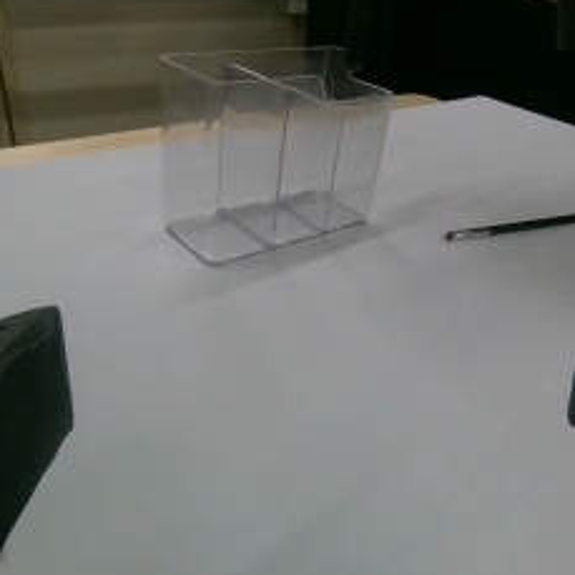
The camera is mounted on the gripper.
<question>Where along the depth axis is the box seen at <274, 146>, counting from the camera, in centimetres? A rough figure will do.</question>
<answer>approx. 29 centimetres</answer>
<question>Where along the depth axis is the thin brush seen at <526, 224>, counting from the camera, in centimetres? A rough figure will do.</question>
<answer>approx. 38 centimetres</answer>
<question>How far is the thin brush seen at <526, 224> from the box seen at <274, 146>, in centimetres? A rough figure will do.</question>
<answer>approx. 20 centimetres</answer>
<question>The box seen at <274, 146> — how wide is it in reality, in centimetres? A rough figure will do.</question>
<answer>approx. 13 centimetres</answer>
